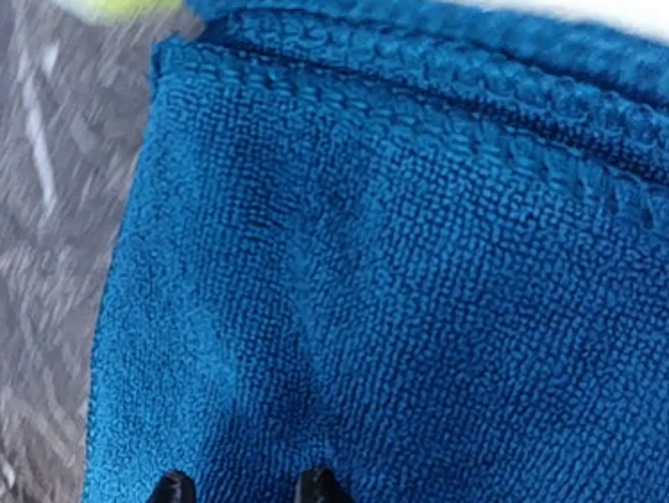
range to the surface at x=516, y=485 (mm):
71
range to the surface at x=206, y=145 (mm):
89
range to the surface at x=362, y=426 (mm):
82
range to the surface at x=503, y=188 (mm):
68
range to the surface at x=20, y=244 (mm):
161
